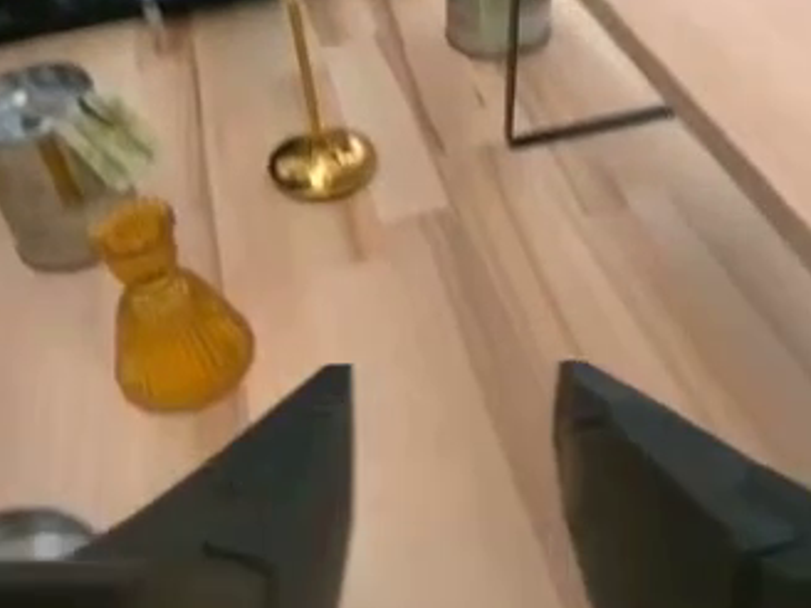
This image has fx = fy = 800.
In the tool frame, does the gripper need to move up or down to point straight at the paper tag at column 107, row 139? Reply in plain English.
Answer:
In the gripper frame, the vertical direction toward the paper tag at column 107, row 139 is down.
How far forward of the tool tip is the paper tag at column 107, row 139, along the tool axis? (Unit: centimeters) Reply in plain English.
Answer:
The gripper's remaining advance to be level with the paper tag at column 107, row 139 is 31.4 centimeters.
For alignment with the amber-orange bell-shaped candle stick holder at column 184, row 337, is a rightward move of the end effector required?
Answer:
No
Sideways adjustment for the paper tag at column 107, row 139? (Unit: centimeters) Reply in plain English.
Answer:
Compared with the fingertips, the paper tag at column 107, row 139 sits off to the side by 15.5 centimeters left.
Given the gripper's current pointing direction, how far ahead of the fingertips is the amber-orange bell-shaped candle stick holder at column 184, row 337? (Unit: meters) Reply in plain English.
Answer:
The gripper's remaining advance to be level with the amber-orange bell-shaped candle stick holder at column 184, row 337 is 0.241 meters.
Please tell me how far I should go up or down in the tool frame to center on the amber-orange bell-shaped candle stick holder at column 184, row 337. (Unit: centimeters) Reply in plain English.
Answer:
The TCP, moving up or down in the tool frame to center on the amber-orange bell-shaped candle stick holder at column 184, row 337, needs to go 10.9 centimeters down.
